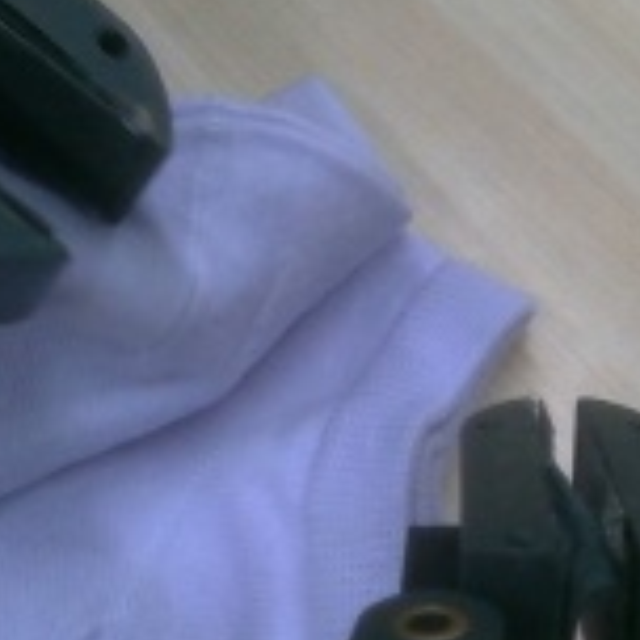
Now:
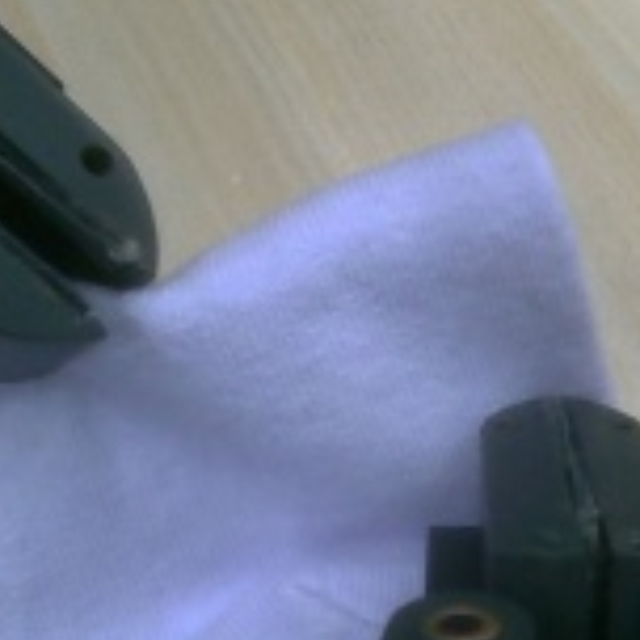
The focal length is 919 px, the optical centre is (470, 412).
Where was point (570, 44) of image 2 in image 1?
out of view
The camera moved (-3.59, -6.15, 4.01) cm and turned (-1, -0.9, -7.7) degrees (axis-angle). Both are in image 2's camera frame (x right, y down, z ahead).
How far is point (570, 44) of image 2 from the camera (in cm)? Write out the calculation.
In image 1: out of view, so can't triangulate
Depth ≈ 16.0 cm
